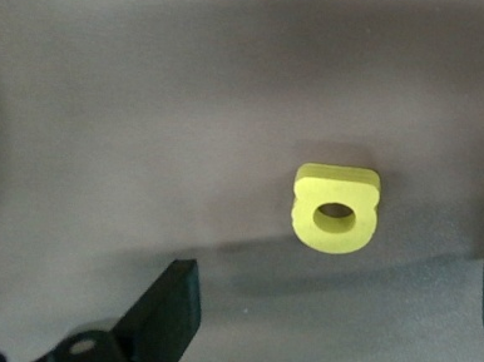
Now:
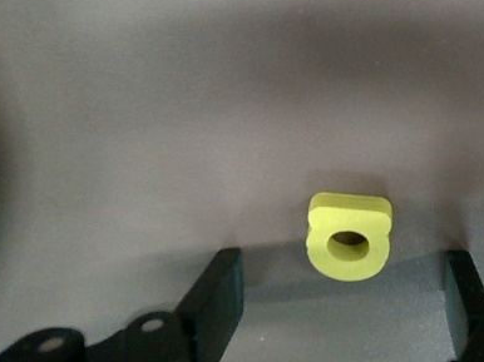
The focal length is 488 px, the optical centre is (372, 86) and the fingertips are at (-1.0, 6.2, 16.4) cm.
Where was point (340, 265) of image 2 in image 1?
[327, 238]
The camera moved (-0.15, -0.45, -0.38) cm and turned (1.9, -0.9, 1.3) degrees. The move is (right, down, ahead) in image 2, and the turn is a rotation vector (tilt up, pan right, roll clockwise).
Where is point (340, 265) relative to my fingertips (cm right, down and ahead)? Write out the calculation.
Same point in image 1: (327, 238)
Lens distortion: small, but the parallax is too slight for a reliable depth
Estimated depth ~ 14.2 cm
Right of the camera = (x - centre x) * depth / focal length = (340 - 372) * 14.2 / 488 = -0.9 cm
Down from the camera = (y - centre y) * depth / focal length = (265 - 86) * 14.2 / 488 = 5.2 cm
From the fingertips = (right, down, depth) - fingertips = (-0.9, 5.2, 14.2) - (-1.0, 6.2, 16.4) = (0.1, -1.0, -2.2) cm
Between the fingers? maybe
